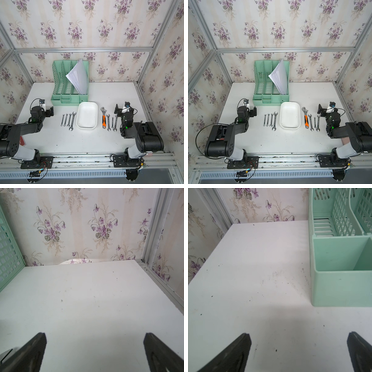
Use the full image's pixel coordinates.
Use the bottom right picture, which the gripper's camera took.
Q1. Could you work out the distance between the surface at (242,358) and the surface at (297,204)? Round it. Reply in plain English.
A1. 17 in

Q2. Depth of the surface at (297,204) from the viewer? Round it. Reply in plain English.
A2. 14 in or so.

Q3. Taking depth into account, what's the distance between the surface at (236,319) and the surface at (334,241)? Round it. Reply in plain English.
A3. The distance is about 8 in.

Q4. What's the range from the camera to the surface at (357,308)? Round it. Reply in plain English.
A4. About 6 in from the camera.

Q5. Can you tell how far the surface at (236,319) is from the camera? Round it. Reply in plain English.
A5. About 8 in from the camera.

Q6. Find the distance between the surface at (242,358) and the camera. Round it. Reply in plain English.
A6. I'd estimate 4 in.

